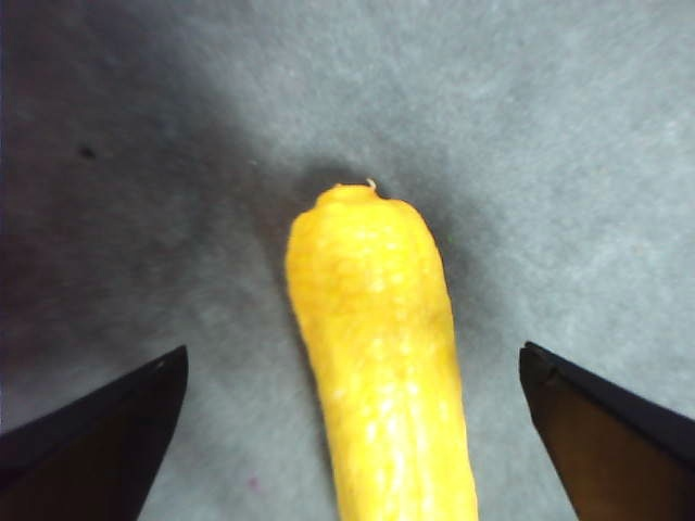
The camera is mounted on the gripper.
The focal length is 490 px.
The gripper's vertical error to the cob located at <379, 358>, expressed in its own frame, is 5 mm up.
